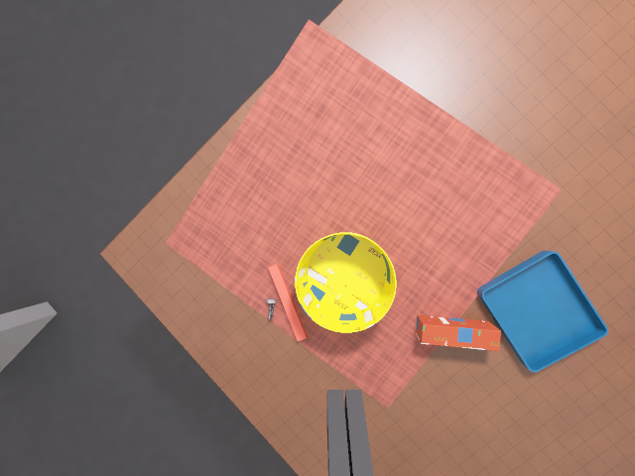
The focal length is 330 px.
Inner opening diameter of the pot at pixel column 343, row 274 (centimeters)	12.4
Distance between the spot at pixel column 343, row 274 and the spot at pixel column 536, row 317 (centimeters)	27.3
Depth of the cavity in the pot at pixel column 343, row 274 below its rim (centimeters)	6.8
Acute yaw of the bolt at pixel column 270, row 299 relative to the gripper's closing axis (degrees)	85
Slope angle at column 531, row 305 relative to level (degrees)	0
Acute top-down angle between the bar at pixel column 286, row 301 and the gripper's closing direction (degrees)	69
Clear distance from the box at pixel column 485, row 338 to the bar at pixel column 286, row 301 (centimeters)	16.0
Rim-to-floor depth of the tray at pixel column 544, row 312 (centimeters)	1.7
